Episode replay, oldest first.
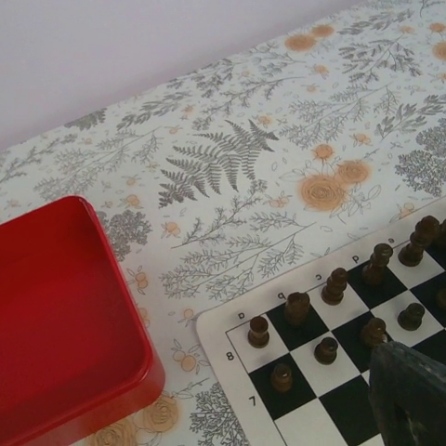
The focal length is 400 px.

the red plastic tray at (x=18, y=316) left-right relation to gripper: Left
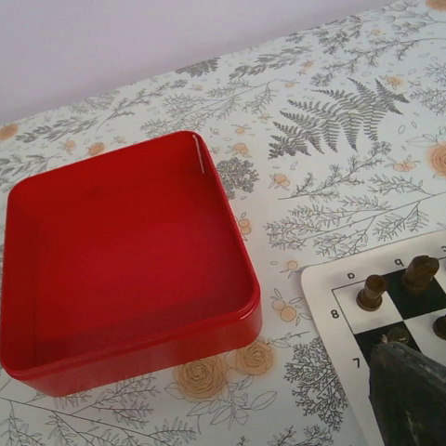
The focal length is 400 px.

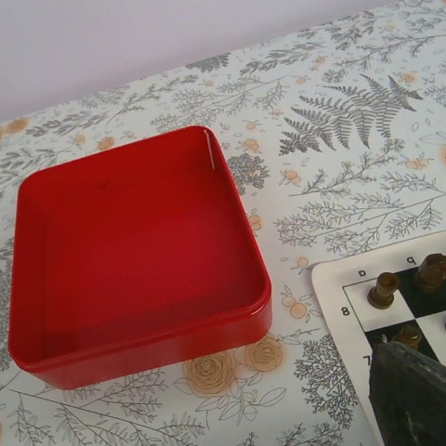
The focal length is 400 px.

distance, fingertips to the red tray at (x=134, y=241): 0.276 m
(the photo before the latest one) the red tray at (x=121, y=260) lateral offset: Left 0.050 m
